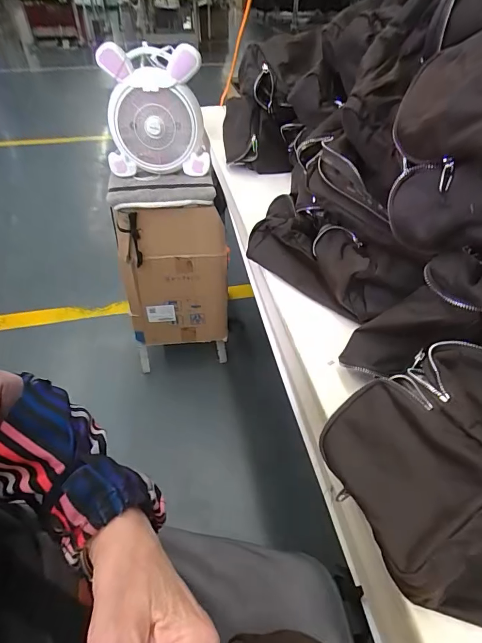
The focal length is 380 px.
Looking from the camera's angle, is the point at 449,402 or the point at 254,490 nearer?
the point at 449,402

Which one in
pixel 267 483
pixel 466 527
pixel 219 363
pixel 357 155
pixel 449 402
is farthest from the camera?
pixel 219 363

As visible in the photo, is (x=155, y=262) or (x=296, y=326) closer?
(x=296, y=326)

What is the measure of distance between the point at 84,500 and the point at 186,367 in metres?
1.08

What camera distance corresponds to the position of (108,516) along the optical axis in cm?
21.9

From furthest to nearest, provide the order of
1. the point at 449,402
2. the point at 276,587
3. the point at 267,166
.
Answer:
the point at 267,166 > the point at 276,587 > the point at 449,402

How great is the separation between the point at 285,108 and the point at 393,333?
1.850 ft

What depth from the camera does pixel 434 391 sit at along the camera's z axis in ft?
1.01

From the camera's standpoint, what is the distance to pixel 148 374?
129.9 cm

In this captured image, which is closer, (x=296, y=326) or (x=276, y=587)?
(x=276, y=587)

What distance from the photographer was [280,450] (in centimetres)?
116.6

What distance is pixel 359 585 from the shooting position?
0.36 meters

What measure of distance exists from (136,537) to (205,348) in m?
1.06

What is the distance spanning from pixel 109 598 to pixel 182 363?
1121 mm

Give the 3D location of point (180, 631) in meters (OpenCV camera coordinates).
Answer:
(-0.028, 0.140, 0.172)

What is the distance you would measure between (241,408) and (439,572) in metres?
1.01

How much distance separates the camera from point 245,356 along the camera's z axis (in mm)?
1235

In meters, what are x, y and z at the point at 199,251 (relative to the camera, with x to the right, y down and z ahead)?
(-0.111, -0.186, 1.008)

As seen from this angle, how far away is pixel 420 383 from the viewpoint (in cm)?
32.4

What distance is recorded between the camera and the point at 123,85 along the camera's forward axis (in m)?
0.85

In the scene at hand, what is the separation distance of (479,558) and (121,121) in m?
1.00

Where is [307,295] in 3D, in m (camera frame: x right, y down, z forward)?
(0.088, -0.035, 0.506)

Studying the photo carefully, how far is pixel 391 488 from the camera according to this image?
0.28 meters
